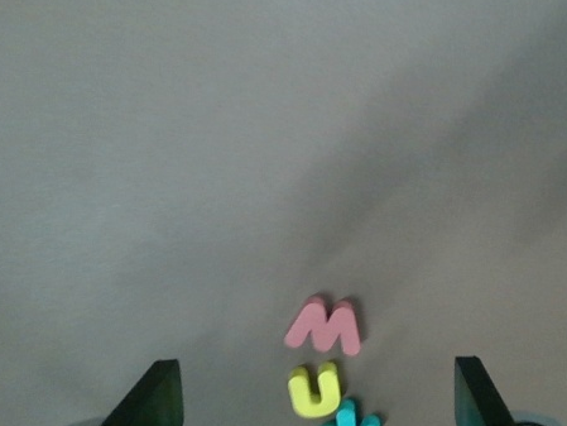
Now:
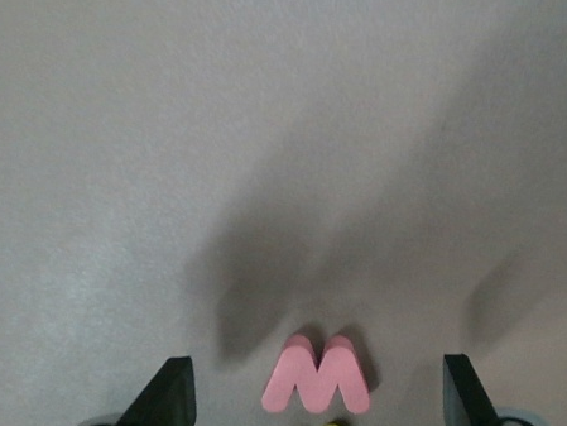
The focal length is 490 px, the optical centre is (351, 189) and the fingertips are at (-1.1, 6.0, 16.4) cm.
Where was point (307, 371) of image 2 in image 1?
[320, 321]
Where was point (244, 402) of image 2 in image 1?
[270, 339]
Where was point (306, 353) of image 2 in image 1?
[321, 308]
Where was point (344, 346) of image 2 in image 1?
[348, 308]
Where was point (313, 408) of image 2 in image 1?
[320, 348]
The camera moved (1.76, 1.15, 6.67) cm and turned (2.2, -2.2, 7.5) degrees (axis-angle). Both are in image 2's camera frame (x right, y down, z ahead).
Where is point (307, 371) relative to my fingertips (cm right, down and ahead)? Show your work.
In image 1: (320, 321)
Lens distortion: small
Corrected for the turn = (320, 321) rotated by (-2.2, 2.2, -7.5) degrees = (357, 343)
Shift in x = 357 - 307 = 50 px
Pixels from centre = 357 - 351 = 6 px
Depth = (focal length * move right - pixels from centre * move ahead) / shift = (490 * 1.76 - 6 * 6.67) / 50 = (862.4 - 40.02) / 50 = 822.38 / 50 = 16.4 cm
Right of the camera = (x - centre x) * depth / focal length = (307 - 351) * 16.4 / 490 = -1.5 cm
Down from the camera = (y - centre y) * depth / focal length = (371 - 189) * 16.4 / 490 = 6.1 cm
From the fingertips = (right, down, depth) - fingertips = (-1.5, 6.1, 16.4) - (-1.1, 6.0, 16.4) = (-0.4, 0.1, 0.0) cm
Between the fingers? yes
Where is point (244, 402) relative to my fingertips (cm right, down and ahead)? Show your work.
In image 1: (270, 339)
Lens distortion: small
Corrected for the turn = (270, 339) rotated by (-2.2, 2.2, -7.5) degrees = (310, 367)
Shift in x = 310 - 244 = 66 px
Pixels from centre = 310 - 351 = -41 px
Depth = (focal length * move right - pixels from centre * move ahead) / shift = (490 * 1.76 - (-41) * 6.67) / 66 = (862.4 - (-273.47)) / 66 = 1135.87 / 66 = 17.2 cm
Right of the camera = (x - centre x) * depth / focal length = (244 - 351) * 17.2 / 490 = -3.8 cm
Down from the camera = (y - centre y) * depth / focal length = (402 - 189) * 17.2 / 490 = 7.5 cm
From the fingertips = (right, down, depth) - fingertips = (-3.8, 7.5, 17.2) - (-1.1, 6.0, 16.4) = (-2.7, 1.5, 0.8) cm
Between the fingers? maybe
